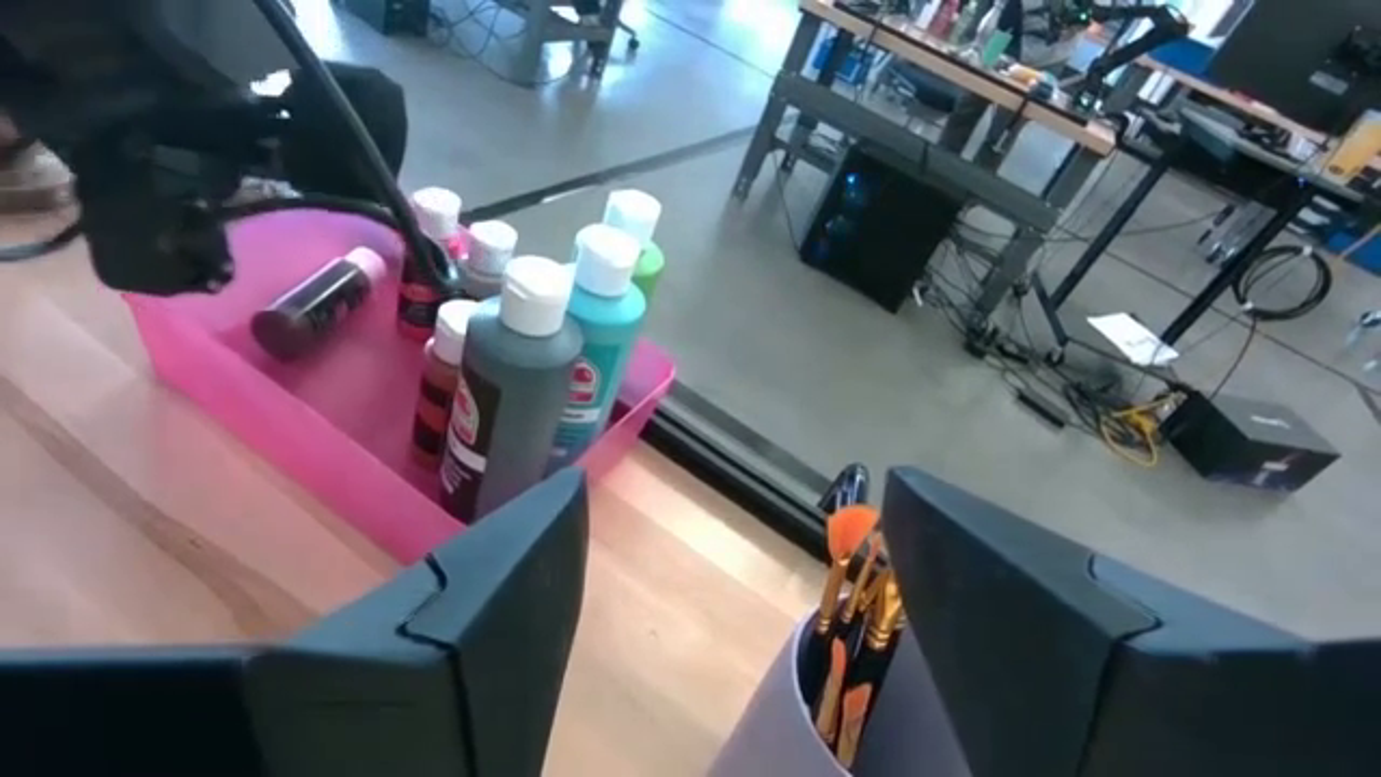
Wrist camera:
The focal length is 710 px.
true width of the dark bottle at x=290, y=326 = 3.3 cm
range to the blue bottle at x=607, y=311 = 32.8 cm
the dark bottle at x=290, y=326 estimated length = 9.8 cm
